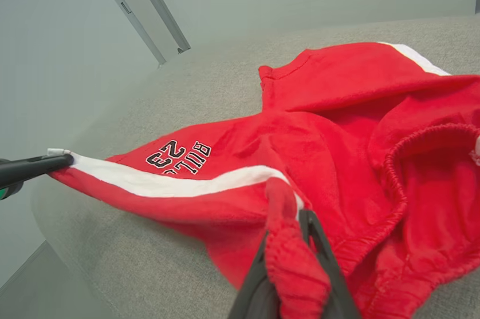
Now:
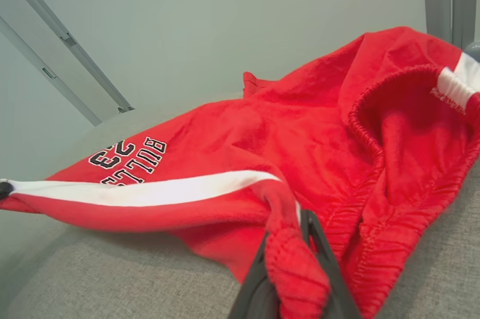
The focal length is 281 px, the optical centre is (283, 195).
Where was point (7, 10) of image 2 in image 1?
out of view
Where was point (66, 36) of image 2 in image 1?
out of view
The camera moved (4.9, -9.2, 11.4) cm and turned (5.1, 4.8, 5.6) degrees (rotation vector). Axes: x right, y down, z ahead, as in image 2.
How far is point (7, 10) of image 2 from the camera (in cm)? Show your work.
Same point in image 1: out of view, so can't triangulate
Depth by eye ≈ 64.7 cm
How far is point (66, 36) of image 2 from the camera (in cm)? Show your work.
Same point in image 1: out of view, so can't triangulate
Depth by eye ≈ 74.2 cm
